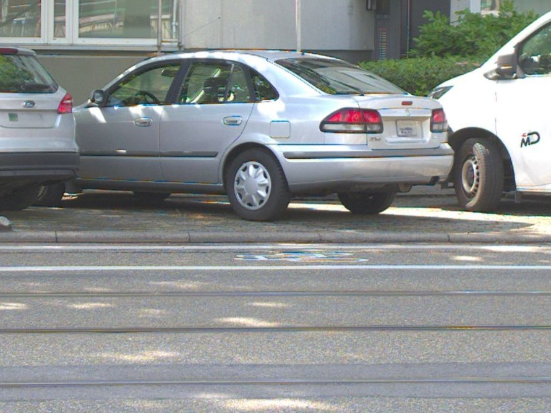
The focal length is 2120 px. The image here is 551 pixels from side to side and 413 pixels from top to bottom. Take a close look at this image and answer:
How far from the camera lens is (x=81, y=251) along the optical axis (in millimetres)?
15055

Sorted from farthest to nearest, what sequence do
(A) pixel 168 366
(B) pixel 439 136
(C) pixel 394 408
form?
(B) pixel 439 136 > (A) pixel 168 366 > (C) pixel 394 408

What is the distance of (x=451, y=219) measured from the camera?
60.3ft

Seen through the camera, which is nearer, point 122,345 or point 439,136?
point 122,345

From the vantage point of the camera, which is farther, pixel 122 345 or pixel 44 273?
pixel 44 273

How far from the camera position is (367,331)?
10.9m

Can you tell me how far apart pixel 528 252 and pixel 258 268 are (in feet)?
8.16

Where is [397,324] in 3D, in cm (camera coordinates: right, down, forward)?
(64, 61, 1111)

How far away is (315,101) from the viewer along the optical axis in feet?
57.1

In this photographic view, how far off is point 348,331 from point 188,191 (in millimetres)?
7632

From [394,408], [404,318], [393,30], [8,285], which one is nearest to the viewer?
[394,408]

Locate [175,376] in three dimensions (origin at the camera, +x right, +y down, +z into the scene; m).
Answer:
(-0.44, 0.74, 9.31)

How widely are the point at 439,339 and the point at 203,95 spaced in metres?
7.89

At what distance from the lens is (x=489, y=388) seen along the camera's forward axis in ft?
30.3

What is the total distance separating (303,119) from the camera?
17.5 meters

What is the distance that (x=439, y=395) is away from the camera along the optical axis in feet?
29.6

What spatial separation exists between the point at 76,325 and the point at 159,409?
8.03 ft

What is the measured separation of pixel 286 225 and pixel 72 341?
282 inches

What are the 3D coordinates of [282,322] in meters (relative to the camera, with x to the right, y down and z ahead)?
(0.04, 0.61, 11.18)

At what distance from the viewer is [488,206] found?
1900 centimetres

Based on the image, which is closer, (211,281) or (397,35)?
(211,281)

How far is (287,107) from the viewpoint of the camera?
17.4 metres

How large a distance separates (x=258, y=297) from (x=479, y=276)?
6.04 ft
